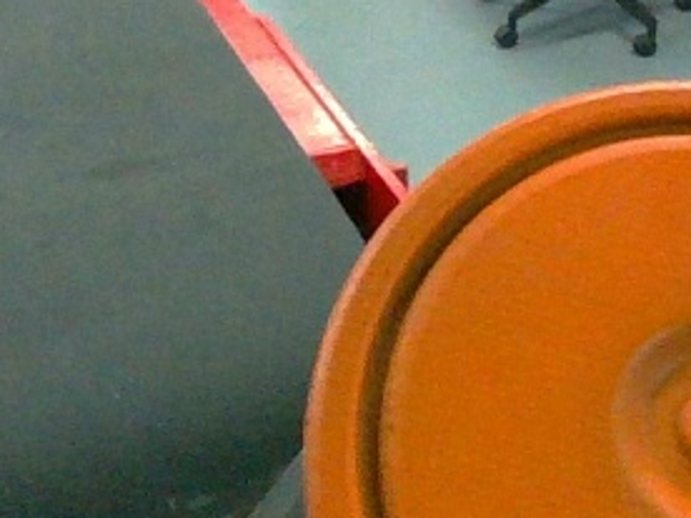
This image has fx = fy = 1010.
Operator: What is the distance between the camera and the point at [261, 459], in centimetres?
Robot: 46.6 centimetres
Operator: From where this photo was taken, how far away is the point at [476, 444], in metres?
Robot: 0.066 metres
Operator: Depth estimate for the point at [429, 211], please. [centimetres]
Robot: 6.6 centimetres
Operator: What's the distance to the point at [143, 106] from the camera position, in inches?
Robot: 26.0 inches
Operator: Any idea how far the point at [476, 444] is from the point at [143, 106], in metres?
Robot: 0.619 metres
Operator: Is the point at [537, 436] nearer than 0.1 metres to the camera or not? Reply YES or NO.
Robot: YES
